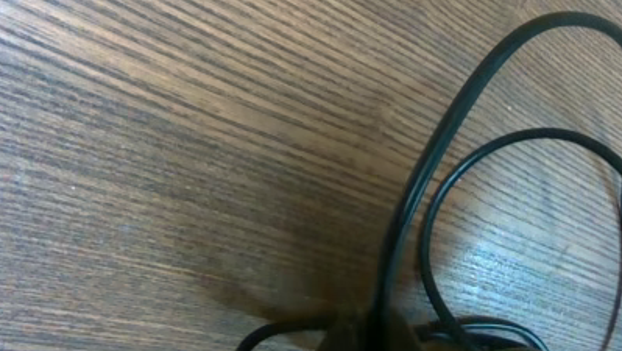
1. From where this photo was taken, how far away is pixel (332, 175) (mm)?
Approx. 149 mm.
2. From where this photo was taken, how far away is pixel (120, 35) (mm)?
Approx. 123 mm.
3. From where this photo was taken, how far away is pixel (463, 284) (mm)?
Approx. 175 mm.
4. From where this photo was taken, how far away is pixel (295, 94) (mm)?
Approx. 142 mm.
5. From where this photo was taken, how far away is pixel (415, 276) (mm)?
Approx. 165 mm.
